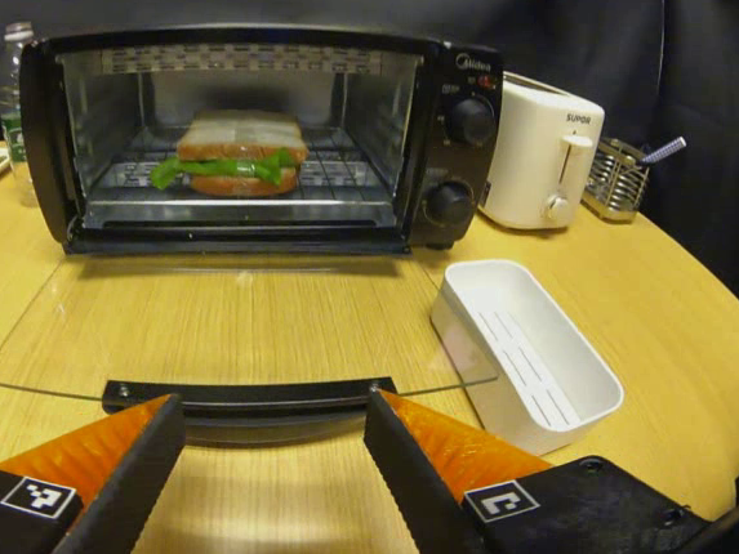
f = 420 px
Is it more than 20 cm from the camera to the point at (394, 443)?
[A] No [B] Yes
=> [A]
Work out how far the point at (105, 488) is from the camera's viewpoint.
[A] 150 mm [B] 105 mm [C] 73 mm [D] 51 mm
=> [C]
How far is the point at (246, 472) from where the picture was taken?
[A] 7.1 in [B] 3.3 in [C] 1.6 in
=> [A]
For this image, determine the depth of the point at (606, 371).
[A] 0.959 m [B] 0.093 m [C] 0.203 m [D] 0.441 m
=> [C]
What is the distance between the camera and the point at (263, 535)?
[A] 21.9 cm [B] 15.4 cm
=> [B]
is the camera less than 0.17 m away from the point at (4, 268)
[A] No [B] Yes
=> [A]
